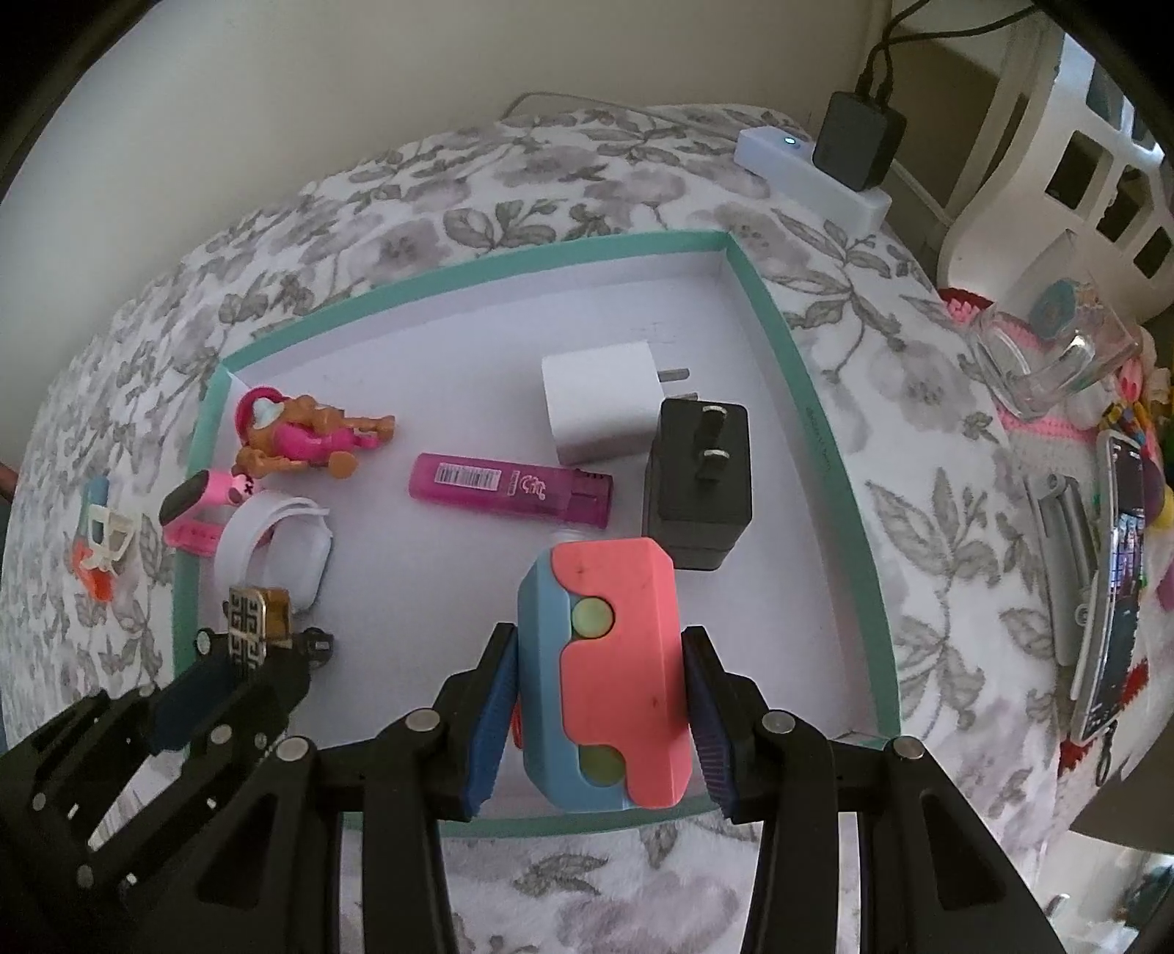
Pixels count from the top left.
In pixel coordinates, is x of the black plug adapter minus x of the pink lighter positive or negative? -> positive
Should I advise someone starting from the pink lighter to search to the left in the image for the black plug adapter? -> no
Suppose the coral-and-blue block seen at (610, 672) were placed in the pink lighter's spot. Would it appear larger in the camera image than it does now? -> no
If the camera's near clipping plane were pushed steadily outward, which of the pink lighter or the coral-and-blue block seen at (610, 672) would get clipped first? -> the coral-and-blue block
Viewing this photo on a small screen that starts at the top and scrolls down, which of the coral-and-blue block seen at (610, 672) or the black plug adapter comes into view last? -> the coral-and-blue block
